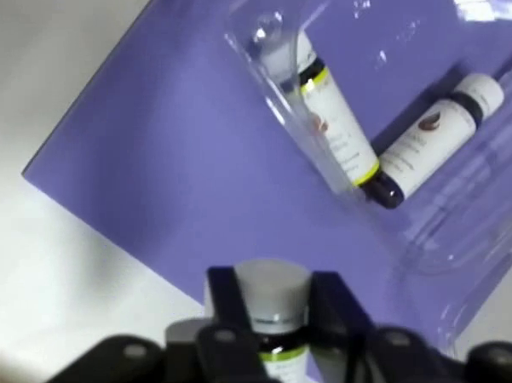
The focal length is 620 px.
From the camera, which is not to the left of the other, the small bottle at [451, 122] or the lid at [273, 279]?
the small bottle
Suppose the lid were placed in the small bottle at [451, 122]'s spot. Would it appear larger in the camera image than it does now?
no
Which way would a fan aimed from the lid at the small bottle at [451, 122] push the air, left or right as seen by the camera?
right
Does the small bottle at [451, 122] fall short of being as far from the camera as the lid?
no
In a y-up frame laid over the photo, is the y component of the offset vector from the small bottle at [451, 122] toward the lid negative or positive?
negative
